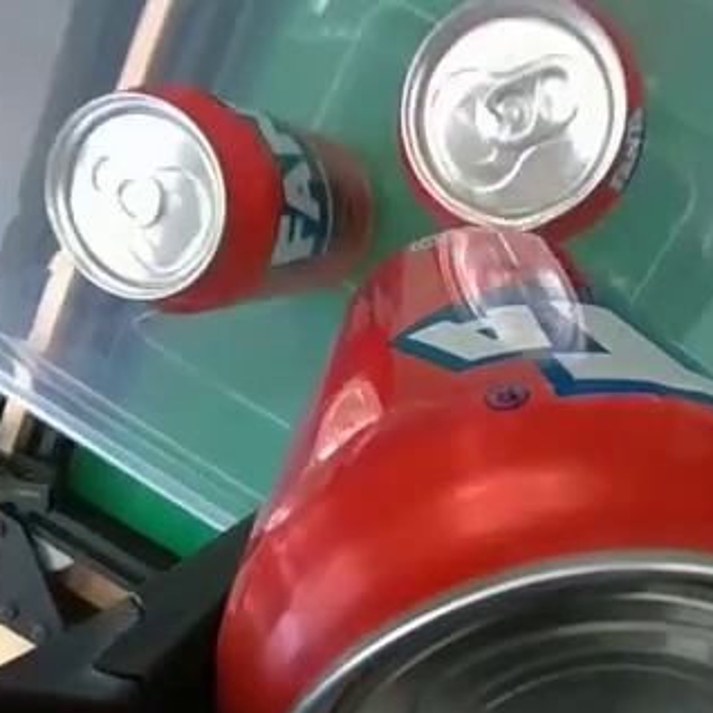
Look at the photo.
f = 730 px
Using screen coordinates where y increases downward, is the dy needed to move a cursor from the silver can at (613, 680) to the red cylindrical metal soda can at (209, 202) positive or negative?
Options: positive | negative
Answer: negative
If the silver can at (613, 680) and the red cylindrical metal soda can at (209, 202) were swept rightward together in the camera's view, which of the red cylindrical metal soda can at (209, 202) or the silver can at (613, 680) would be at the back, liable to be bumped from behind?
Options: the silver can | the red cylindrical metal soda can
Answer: the red cylindrical metal soda can
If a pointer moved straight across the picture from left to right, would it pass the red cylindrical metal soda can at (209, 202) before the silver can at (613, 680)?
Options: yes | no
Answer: yes
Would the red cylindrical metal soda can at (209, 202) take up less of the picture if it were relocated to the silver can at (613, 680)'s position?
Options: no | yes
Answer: no
